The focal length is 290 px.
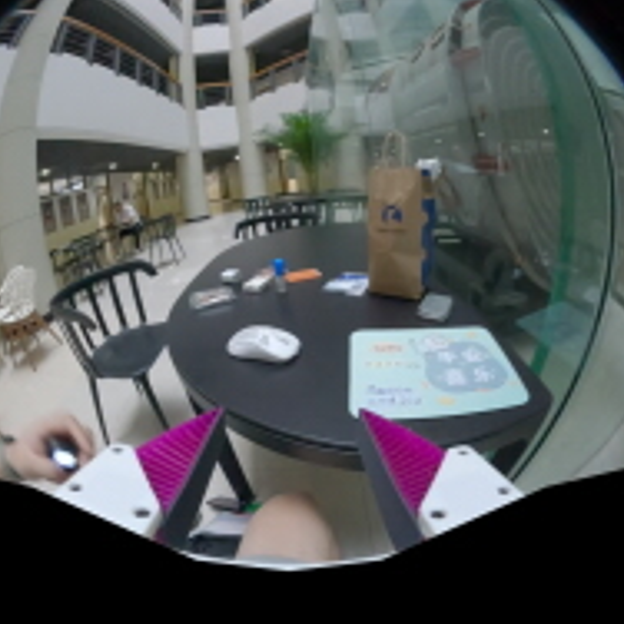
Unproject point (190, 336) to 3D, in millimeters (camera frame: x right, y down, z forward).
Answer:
(-236, 49, 534)

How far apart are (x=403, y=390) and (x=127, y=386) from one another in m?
1.839

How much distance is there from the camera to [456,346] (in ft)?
1.420

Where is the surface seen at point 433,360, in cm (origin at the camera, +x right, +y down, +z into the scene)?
(18.5, 7.3, 41.1)

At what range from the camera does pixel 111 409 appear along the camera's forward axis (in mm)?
1373

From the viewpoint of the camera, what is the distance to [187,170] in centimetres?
697.9

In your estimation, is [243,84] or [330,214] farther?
[243,84]

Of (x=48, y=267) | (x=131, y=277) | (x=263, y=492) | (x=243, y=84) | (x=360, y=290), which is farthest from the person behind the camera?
(x=243, y=84)

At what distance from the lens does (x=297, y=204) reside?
10.036ft

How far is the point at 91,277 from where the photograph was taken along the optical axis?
1059mm

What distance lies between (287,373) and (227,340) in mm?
158

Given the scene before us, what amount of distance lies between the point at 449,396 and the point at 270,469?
1052 millimetres

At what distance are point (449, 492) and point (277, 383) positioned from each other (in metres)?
0.338

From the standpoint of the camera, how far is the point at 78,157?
3.373 meters

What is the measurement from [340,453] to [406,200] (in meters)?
0.472

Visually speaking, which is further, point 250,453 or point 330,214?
point 330,214

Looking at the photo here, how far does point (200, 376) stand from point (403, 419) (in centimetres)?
29.8

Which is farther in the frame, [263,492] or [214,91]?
[214,91]

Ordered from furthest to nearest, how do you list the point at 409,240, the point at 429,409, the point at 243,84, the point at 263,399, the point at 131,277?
the point at 243,84 > the point at 131,277 > the point at 409,240 > the point at 263,399 > the point at 429,409

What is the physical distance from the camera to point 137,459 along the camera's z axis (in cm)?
8.7

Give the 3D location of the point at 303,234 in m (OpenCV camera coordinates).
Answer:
(-0.037, -0.379, 1.381)

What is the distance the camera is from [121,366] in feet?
3.114

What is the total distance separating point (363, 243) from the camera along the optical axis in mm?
1112
